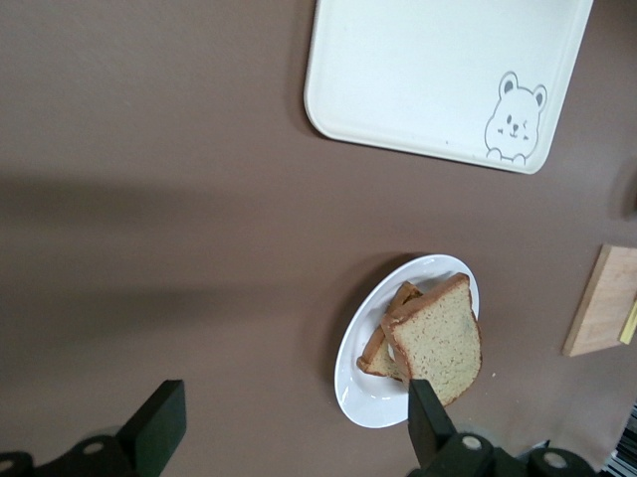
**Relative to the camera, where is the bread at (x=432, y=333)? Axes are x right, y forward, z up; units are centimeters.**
(11.9, 41.4, -9.7)

